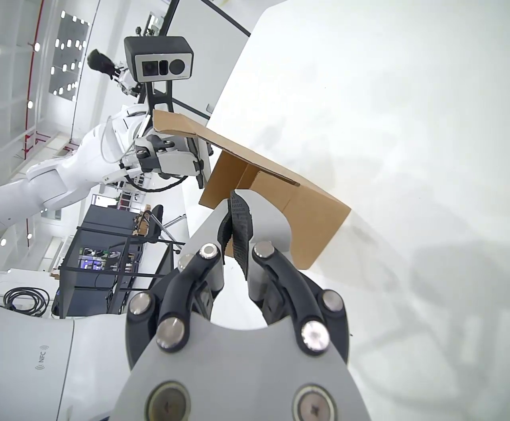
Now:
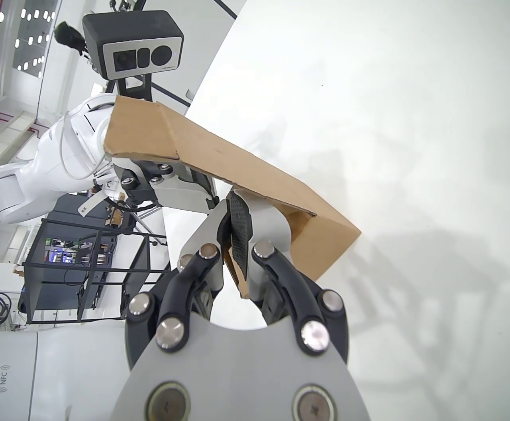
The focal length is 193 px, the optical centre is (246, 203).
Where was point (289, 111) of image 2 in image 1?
[297, 113]
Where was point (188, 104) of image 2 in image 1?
[208, 117]
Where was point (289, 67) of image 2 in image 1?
[296, 75]
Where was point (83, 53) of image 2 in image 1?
[114, 77]
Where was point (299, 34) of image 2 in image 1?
[304, 45]
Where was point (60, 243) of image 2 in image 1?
[91, 252]
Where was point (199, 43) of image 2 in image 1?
[217, 61]
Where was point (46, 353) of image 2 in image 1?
[80, 338]
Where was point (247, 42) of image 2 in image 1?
[260, 56]
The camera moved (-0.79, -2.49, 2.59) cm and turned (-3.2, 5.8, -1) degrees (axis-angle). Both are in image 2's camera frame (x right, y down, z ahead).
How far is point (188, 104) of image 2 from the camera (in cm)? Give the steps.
Same point in image 1: (208, 117)
Lens distortion: small
With the camera's turn undone = (208, 117) rotated by (3.2, -5.8, 1) degrees = (188, 100)
Parallax in y = 100 - 104 = -4 px, too small to triangulate
Estimated depth: about 79.9 cm
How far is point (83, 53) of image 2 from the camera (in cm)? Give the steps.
Same point in image 1: (114, 77)
Lens distortion: too large to triangulate
Estimated depth: about 151.1 cm
